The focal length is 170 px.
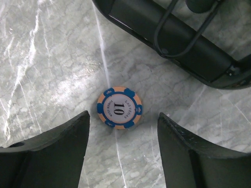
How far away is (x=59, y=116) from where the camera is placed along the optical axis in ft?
0.53

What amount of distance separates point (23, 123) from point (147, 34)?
5.67 inches

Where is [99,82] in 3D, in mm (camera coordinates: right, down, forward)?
(-22, -10, 147)

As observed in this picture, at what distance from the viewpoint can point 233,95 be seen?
140 millimetres

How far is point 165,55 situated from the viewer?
10.8cm

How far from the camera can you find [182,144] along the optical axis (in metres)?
0.08

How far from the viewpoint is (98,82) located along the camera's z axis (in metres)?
0.15

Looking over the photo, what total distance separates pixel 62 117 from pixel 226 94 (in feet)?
0.49

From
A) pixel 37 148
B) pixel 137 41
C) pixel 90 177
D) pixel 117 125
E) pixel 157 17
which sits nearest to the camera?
pixel 37 148

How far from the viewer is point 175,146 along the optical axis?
0.09 metres

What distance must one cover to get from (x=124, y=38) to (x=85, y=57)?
37 mm

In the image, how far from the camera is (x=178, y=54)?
0.11m

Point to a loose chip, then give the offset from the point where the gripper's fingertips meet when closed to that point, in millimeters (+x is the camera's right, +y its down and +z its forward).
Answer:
(119, 107), offset (-4, -6, 1)

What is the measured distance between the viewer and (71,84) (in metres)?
0.15

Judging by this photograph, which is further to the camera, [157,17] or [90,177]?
[90,177]

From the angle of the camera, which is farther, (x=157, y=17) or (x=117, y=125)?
(x=117, y=125)

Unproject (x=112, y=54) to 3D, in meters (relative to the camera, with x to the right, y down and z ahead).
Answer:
(-0.011, -0.032, 0.138)
